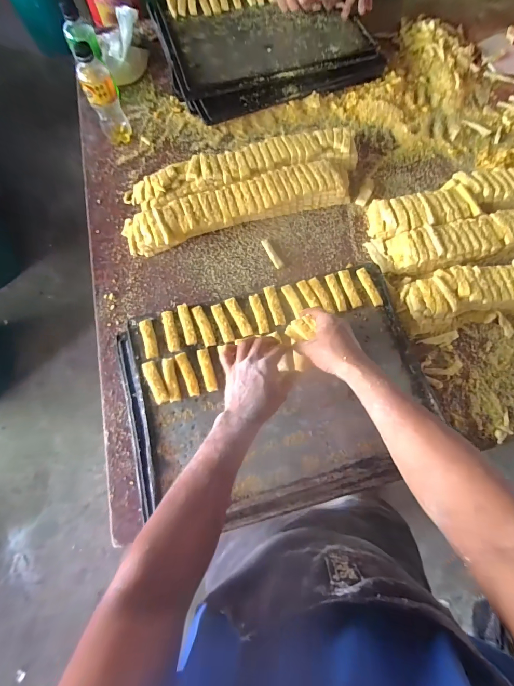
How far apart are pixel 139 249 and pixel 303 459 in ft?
1.560

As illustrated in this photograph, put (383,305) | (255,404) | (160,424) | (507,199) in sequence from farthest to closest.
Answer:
(507,199) → (383,305) → (160,424) → (255,404)

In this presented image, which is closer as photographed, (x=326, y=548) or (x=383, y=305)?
(x=326, y=548)

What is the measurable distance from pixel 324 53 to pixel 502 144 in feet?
1.460

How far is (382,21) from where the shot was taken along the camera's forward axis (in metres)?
0.880

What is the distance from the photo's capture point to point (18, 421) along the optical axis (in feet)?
4.113

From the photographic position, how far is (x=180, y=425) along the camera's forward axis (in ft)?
1.608

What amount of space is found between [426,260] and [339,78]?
0.493 metres

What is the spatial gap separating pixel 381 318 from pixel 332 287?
10.0 centimetres

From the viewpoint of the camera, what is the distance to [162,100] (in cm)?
74.7

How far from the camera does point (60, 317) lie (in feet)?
5.000

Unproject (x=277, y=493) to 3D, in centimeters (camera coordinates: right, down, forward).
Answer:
(2.9, 21.6, 45.8)

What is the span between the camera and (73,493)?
1.256m

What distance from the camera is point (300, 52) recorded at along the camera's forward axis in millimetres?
730

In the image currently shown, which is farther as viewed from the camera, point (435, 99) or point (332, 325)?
point (435, 99)

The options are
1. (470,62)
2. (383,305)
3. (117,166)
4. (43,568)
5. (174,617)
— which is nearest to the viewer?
(174,617)

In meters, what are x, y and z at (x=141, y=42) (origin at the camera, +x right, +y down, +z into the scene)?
(-0.291, -0.760, 0.807)

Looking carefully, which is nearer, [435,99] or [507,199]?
[507,199]

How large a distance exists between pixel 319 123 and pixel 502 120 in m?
0.412

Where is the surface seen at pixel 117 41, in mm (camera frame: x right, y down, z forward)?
(-322, -693, 734)

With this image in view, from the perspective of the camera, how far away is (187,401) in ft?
1.650

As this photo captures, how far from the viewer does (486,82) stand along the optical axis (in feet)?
2.529

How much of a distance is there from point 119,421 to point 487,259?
0.719 m
